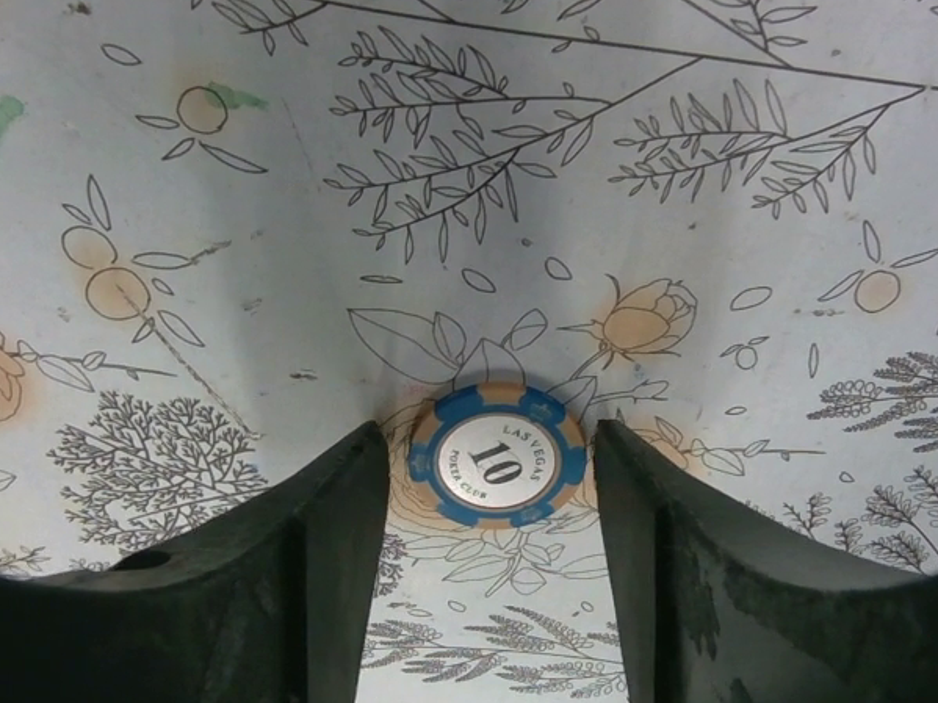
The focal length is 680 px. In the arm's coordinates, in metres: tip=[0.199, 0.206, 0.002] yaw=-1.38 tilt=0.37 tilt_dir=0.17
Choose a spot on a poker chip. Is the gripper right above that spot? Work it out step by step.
Poker chip: at (495, 462)
Where the gripper would land: (491, 436)
Error right in the image ≈ 0.001 m
Error up in the image ≈ -0.005 m
Image right, in the arm's axes = (cos(yaw), sin(yaw)) = (cos(-1.38), sin(-1.38)) = (0.190, -0.982)
Image up, in the arm's axes = (-sin(yaw), cos(yaw)) = (0.982, 0.190)
Move = error right × image right + error up × image up = 0.001 × (0.190, -0.982) + (-0.005) × (0.982, 0.190) = (-0.005, -0.002) m
New position = tip + move = (0.199, 0.206) + (-0.005, -0.002) = (0.194, 0.204) m
Length of the move = √((-0.005)² + (-0.002)²) = 0.005 m
Lined up (within 0.02 m)? 0.005 < 0.02, so yes
